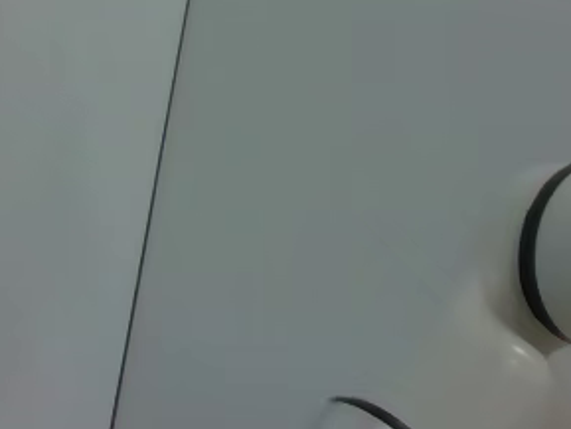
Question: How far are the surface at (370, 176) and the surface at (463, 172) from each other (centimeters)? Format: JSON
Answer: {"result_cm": 7.0}

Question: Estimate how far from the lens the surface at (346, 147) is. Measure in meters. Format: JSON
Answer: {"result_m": 0.936}

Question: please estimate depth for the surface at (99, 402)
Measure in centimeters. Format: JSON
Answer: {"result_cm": 91.2}

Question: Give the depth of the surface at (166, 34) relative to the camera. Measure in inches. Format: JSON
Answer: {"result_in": 37.8}

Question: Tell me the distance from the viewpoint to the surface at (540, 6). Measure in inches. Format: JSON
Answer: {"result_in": 36.4}

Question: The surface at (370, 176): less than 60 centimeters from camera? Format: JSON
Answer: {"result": false}

